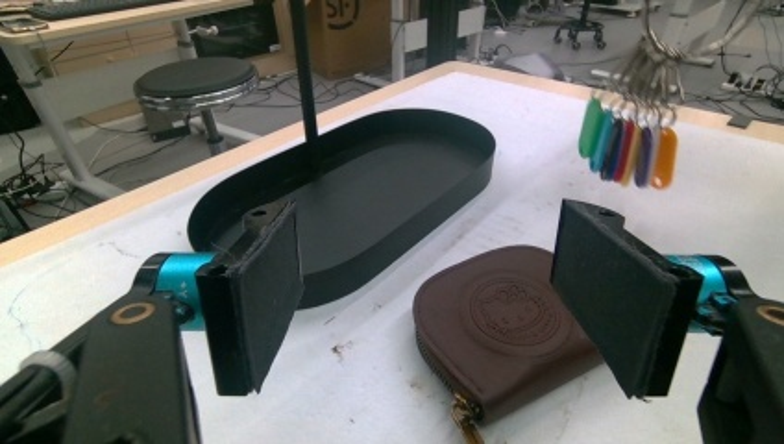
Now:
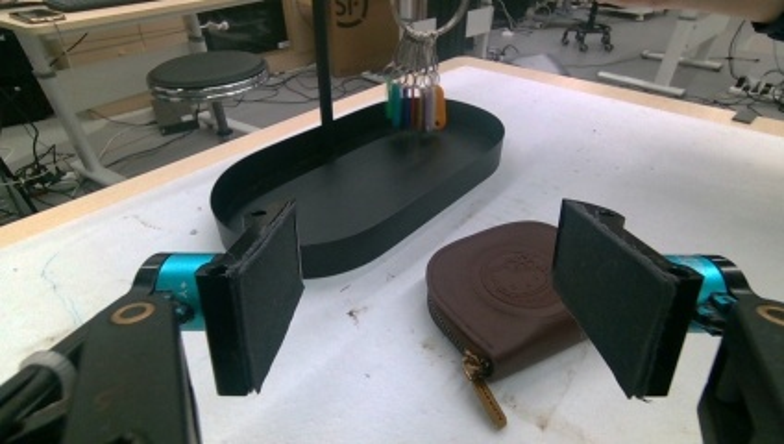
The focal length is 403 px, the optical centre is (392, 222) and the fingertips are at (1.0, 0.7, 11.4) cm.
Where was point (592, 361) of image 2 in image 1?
[589, 398]
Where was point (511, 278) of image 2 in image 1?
[502, 311]
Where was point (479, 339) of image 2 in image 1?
[468, 382]
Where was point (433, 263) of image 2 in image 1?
[422, 293]
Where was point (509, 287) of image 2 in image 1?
[500, 321]
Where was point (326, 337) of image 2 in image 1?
[309, 377]
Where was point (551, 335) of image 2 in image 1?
[544, 376]
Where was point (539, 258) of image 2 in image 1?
[531, 287]
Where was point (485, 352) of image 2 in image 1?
[475, 397]
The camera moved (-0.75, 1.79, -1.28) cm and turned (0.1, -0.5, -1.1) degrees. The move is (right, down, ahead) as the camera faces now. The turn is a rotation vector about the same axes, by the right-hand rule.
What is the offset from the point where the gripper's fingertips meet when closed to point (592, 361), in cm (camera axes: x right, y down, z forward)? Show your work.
In image 1: (589, 398)
Lens distortion: small
Corrected for the turn = (589, 398) rotated by (-0.1, 0.5, 1.1) degrees = (590, 403)
Parallax in y = 403 - 361 = 42 px
Pixels from centre = 403 - 222 = 181 px
Depth = (focal length · move down - pixels from centre · move ahead) / parallax = (403 · 1.79 - 181 · (-1.28)) / 42 = (721.37 - (-231.68)) / 42 = 953.05 / 42 = 22.7 cm
Right of the camera ≈ 11.4 cm
Down from the camera ≈ 7.9 cm
From the fingertips = (right, down, depth) - fingertips = (11.4, 7.9, 22.7) - (1.0, 0.7, 11.4) = (10.4, 7.2, 11.3) cm
If I closed now, would that point be between the fingertips? no
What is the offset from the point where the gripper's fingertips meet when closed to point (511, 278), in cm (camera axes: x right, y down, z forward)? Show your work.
In image 1: (502, 311)
Lens distortion: small
Corrected for the turn = (502, 311) rotated by (-0.1, 0.5, 1.1) degrees = (504, 314)
Parallax in y = 314 - 278 = 36 px
Pixels from centre = 314 - 222 = 92 px
Depth = (focal length · move down - pixels from centre · move ahead) / parallax = (403 · 1.79 - 92 · (-1.28)) / 36 = (721.37 - (-117.76)) / 36 = 839.13 / 36 = 23.3 cm
Right of the camera = (x - centre x) · depth / focal length = (511 - 392) · 23.3 / 403 = 6.9 cm
Down from the camera = (y - centre y) · depth / focal length = (278 - 222) · 23.3 / 403 = 3.2 cm
From the fingertips = (right, down, depth) - fingertips = (6.9, 3.2, 23.3) - (1.0, 0.7, 11.4) = (5.9, 2.5, 11.9) cm
If I closed now, would that point be between the fingertips? no
